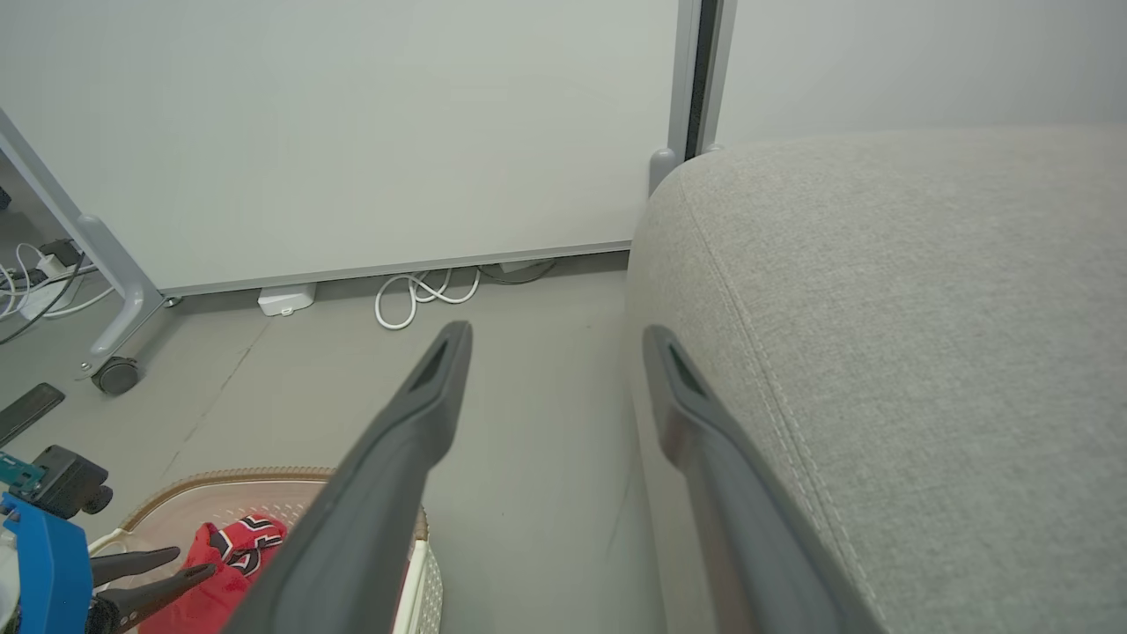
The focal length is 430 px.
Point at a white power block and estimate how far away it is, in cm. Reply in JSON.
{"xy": [286, 299], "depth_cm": 80.2}
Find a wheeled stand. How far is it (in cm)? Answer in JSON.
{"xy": [114, 374], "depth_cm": 67.1}
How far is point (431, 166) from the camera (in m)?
0.65
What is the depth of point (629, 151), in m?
0.65
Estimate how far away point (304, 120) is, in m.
0.59
